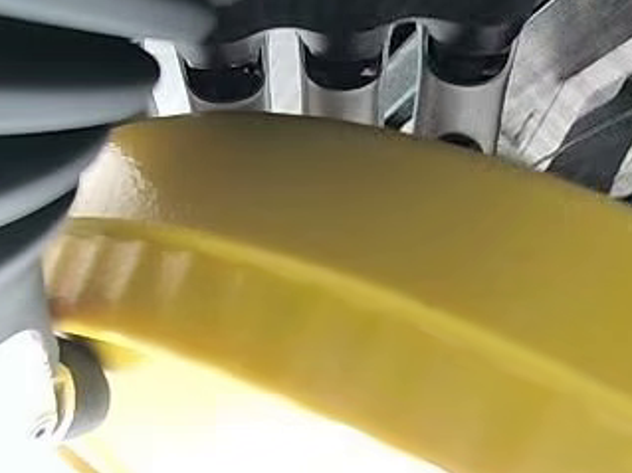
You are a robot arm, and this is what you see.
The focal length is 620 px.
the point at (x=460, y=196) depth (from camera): 0.085 meters
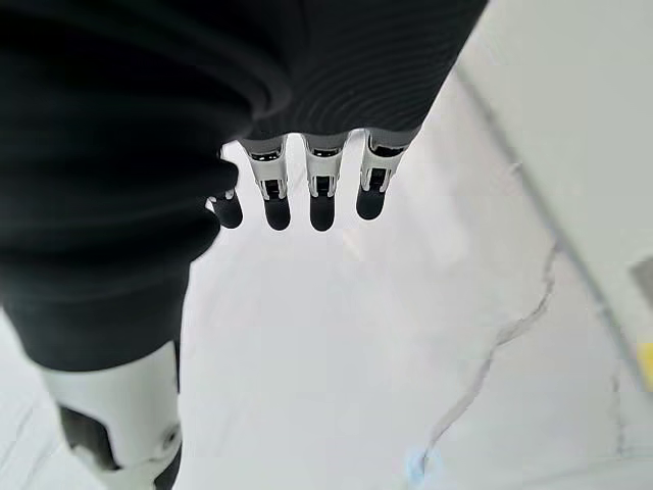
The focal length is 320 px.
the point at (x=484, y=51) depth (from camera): 0.516 meters
